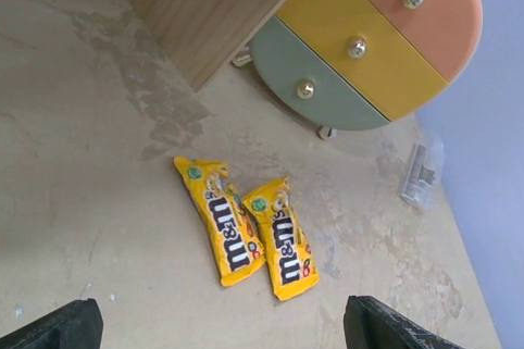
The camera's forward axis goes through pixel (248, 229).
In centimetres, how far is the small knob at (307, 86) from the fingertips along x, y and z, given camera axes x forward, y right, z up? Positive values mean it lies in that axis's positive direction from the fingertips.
(39.7, 7.6, 19.2)

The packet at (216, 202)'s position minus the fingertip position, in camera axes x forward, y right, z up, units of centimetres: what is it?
(30.1, -2.2, 5.1)

